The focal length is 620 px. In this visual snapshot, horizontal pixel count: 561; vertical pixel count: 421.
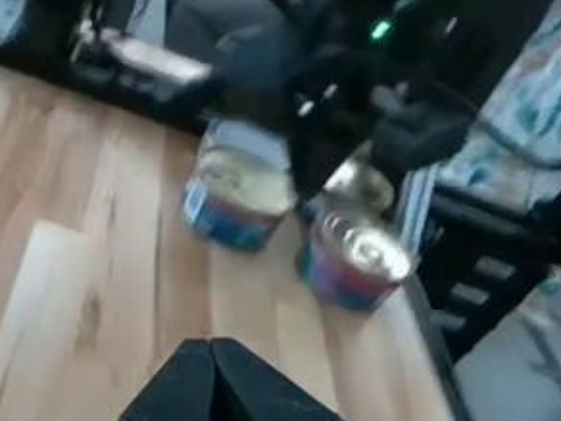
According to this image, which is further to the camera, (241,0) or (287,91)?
(241,0)

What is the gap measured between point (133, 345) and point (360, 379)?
167mm

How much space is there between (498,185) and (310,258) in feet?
8.91

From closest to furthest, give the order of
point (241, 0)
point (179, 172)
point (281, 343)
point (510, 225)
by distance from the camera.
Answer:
point (281, 343), point (179, 172), point (510, 225), point (241, 0)

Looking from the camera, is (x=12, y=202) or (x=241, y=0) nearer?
(x=12, y=202)

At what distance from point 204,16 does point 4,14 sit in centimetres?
142.8

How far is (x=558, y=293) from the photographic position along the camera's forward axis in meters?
2.83

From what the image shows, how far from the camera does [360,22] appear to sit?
39.8cm

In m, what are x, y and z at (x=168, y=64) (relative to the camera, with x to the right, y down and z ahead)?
(-0.127, -0.163, 0.701)

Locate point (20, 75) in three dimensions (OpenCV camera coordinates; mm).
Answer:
(-242, -127, 557)

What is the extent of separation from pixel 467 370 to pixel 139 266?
185.2 cm

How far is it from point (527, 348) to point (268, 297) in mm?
2118

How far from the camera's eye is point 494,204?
30.27 inches

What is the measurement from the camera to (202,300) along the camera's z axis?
43.0 centimetres

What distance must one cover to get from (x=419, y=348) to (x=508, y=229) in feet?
0.90

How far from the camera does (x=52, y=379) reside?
0.32 metres

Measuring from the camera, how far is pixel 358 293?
1.616ft

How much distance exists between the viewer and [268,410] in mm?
76

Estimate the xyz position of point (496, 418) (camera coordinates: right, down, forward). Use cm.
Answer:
(62.7, 61.8, 194.6)

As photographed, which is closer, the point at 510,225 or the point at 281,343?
the point at 281,343

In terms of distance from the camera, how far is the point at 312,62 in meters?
0.40

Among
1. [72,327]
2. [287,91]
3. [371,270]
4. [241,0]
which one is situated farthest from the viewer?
[241,0]

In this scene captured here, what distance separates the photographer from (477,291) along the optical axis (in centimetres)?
75.3
